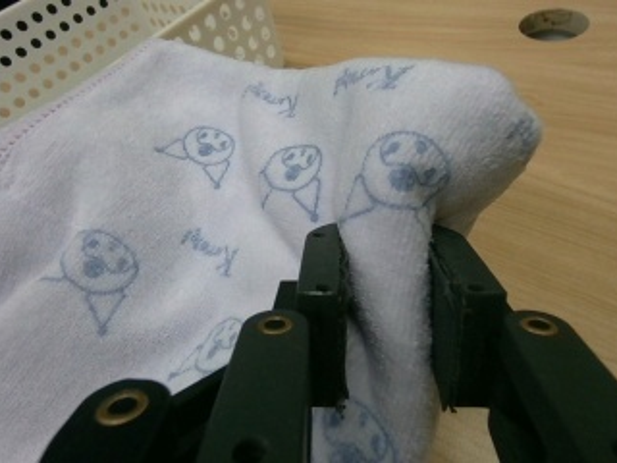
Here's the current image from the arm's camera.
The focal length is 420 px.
The picture puts the towel located at x=255, y=193 at a depth of 12.4 centimetres.
The vector from the towel located at x=255, y=193 to the point at x=392, y=272 has a length of 5.5 centimetres.
The point at x=45, y=271 sits 12.1 centimetres from the camera.
